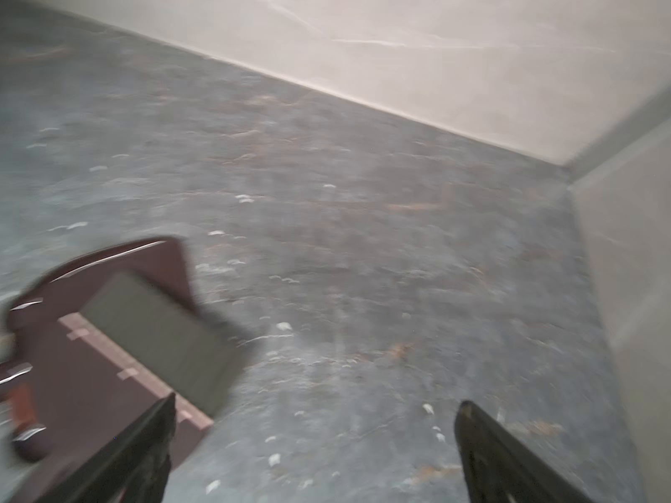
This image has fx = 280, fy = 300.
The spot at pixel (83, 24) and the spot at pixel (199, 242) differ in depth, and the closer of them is the spot at pixel (199, 242).
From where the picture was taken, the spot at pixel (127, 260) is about 10.6 inches away.
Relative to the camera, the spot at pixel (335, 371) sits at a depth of 10.8 inches.
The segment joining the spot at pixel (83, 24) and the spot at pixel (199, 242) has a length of 15.1 inches.
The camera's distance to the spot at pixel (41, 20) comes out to 14.6 inches.
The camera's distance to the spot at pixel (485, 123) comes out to 18.4 inches.
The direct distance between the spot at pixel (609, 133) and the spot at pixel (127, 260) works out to 26.2 inches.
